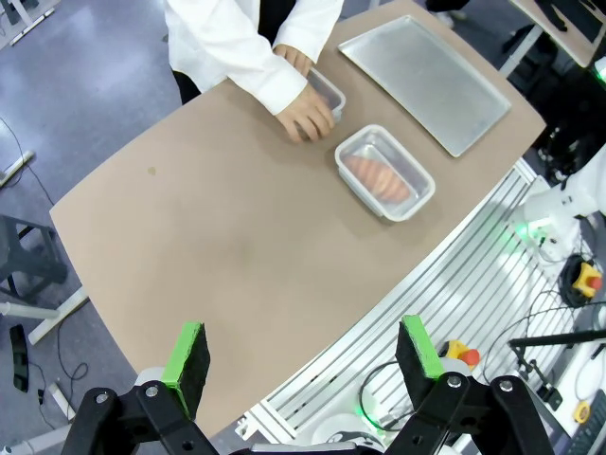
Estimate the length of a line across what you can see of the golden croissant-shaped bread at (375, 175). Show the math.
Actual span ≈ 13.1 cm
Edge pixels: (356, 156), (401, 201)
Span in the image = √((401 − 356)² + (201 − 156)²) = 64 px
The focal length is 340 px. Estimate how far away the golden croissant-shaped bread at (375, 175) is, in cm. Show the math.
Distance from the camera = focal length × actual span ÷ span in the image = 340 × 13.1 ÷ 64 = 69.6 cm
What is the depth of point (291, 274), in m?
0.633
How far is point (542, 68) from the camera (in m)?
1.740
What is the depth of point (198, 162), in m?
0.683
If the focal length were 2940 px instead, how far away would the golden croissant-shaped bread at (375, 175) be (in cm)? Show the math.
Distance from the camera = focal length × actual span ÷ span in the image = 2940 × 13.1 ÷ 64 = 601.8 cm
